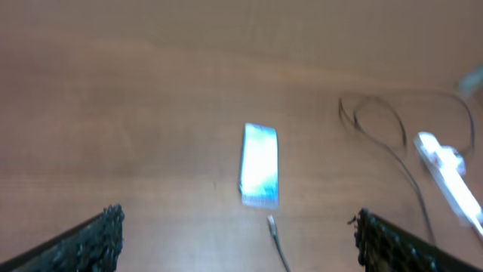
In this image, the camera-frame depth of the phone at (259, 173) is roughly 48.9 cm.
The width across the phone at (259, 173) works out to 7.8 cm.
